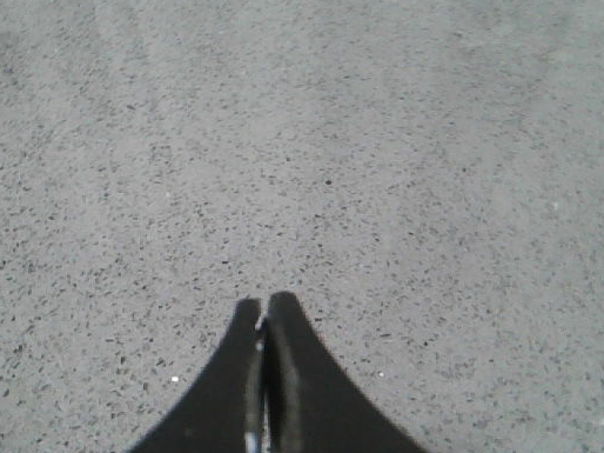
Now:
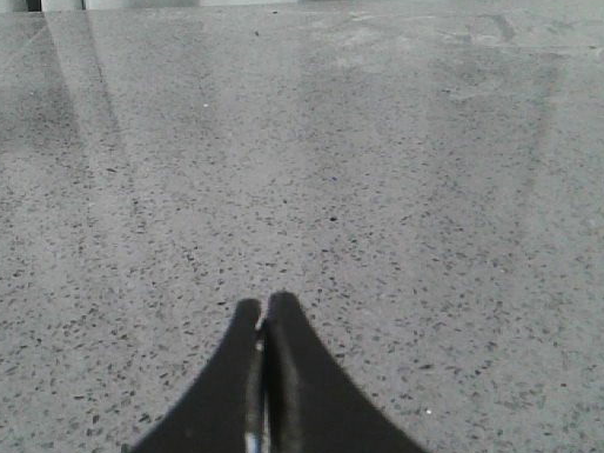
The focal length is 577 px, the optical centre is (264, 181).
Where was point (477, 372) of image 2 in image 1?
[425, 343]
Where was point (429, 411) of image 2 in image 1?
[381, 374]
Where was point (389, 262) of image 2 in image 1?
[371, 233]
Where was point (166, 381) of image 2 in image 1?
[178, 331]
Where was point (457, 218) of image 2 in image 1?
[438, 191]
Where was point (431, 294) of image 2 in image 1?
[401, 268]
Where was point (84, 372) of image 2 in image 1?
[112, 318]
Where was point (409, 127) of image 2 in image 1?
[413, 78]
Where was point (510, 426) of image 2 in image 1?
[442, 392]
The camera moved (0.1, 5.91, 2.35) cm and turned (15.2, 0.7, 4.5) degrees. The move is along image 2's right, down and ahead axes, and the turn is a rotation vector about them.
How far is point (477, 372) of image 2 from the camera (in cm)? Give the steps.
In image 1: (425, 343)
Lens distortion: small
Corrected for the turn = (425, 343) rotated by (-15.2, -0.7, -4.5) degrees = (456, 510)
Shift in y = 510 - 372 = 138 px
Pixels from centre = 510 - 181 = 329 px
Depth = (focal length * move down - pixels from centre * move ahead) / shift = (577 * 5.91 - 329 * 2.35) / 138 = (3410.07 - 773.15) / 138 = 2636.92 / 138 = 19.1 cm
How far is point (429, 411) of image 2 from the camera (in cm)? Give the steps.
In image 1: (381, 374)
Lens distortion: small
Corrected for the turn = (381, 374) rotated by (-15.2, -0.7, -4.5) degrees = (412, 553)
Shift in y = 553 - 411 = 142 px
Pixels from centre = 553 - 181 = 372 px
Depth = (focal length * move down - pixels from centre * move ahead) / shift = (577 * 5.91 - 372 * 2.35) / 142 = (3410.07 - 874.2) / 142 = 2535.87 / 142 = 17.9 cm
